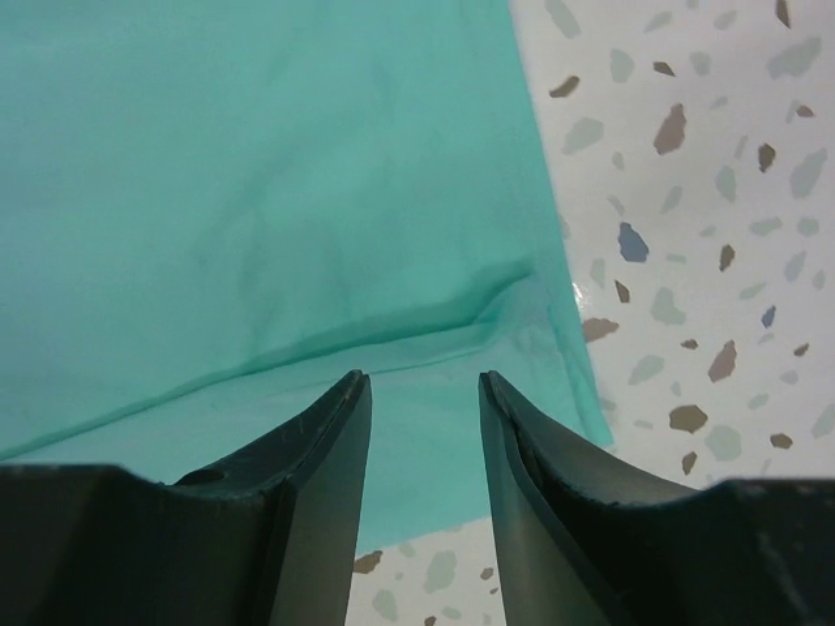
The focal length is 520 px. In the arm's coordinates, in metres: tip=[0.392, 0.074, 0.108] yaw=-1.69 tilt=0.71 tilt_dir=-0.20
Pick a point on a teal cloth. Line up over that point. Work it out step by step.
Teal cloth: pixel (265, 198)
Where the gripper would land: (411, 324)
Offset right in the picture ≈ -0.064 m
Offset up in the picture ≈ 0.057 m
Picture right, in the arm's axes = (cos(yaw), sin(yaw)) = (cos(-1.69), sin(-1.69)) = (-0.119, -0.993)
Picture up, in the arm's axes = (-sin(yaw), cos(yaw)) = (0.993, -0.119)
Move = offset right × picture right + offset up × picture up = -0.064 × (-0.119, -0.993) + 0.057 × (0.993, -0.119) = (0.064, 0.057) m
Target = tip + move = (0.392, 0.074) + (0.064, 0.057) = (0.456, 0.131) m
Length of the move = √(0.064² + 0.057²) = 0.086 m
Lined up already (within 0.02 m)? 0.086 ≥ 0.02, so no
